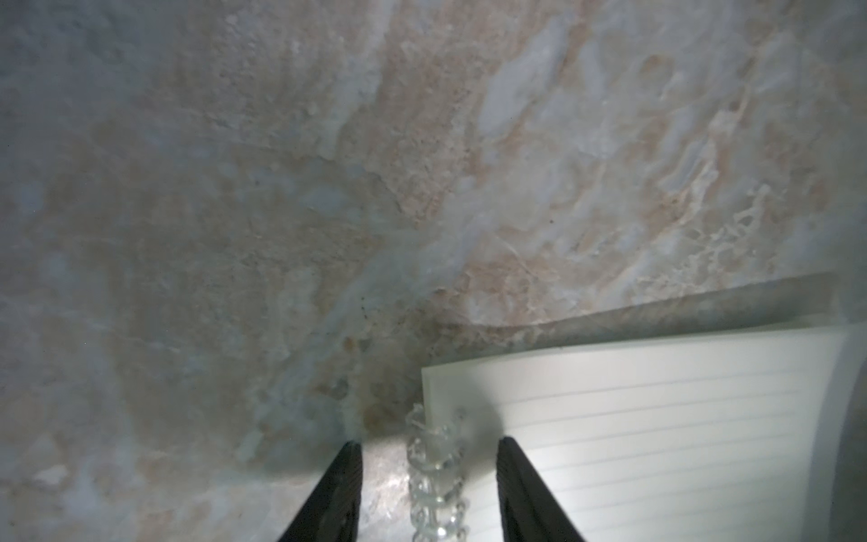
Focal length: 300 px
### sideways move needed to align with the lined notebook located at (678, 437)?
Roughly 8.9 cm to the right.

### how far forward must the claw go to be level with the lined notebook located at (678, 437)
0.9 cm or so.

